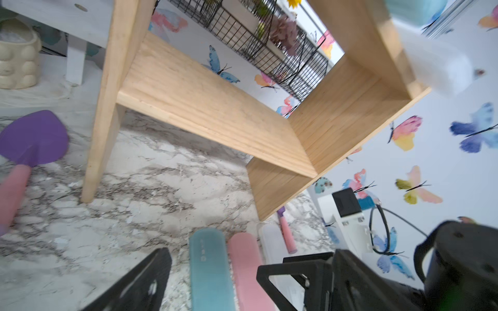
(1) How far ahead, along the approach direction, is the teal case at column 211, row 284 from the gripper fingers?
Solution: 122 mm
(2) Which way is the teal case at column 211, row 284, left or right of the gripper jaws?
Solution: Left
(3) Along the gripper's pointing direction, would the pink case at column 255, row 300 lie beyond a 290 mm advance? Yes or no?
Solution: No
(4) What planar move lines the claw up with the pink case at column 255, row 300, no forward motion?
Solution: Right 7 mm, then down 298 mm
